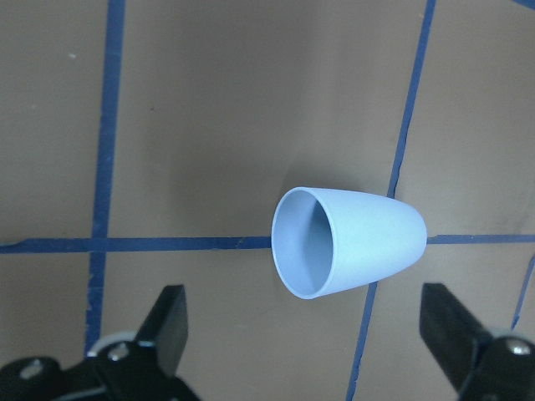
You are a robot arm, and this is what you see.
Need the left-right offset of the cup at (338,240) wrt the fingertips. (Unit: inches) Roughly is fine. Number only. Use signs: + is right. 1
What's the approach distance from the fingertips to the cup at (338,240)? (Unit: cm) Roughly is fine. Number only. 9
